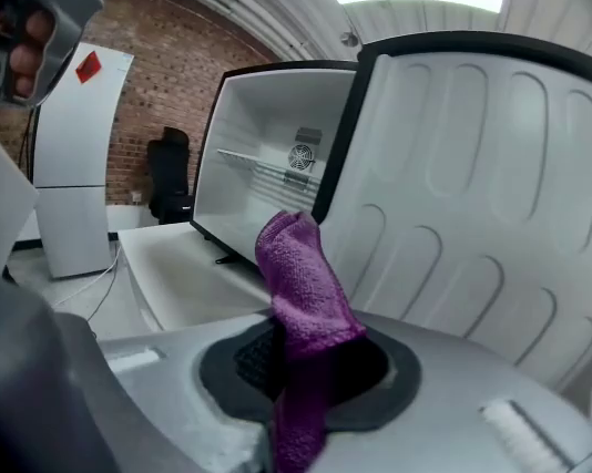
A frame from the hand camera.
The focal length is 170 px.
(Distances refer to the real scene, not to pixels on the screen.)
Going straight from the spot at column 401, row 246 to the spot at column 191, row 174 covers 1953 mm.
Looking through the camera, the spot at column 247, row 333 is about 73 mm away.
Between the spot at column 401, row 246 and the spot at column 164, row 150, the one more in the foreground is the spot at column 401, row 246.
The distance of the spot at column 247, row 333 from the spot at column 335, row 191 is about 162 mm.
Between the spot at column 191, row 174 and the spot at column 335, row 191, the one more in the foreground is the spot at column 335, row 191.
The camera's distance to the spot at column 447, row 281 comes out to 108 mm.
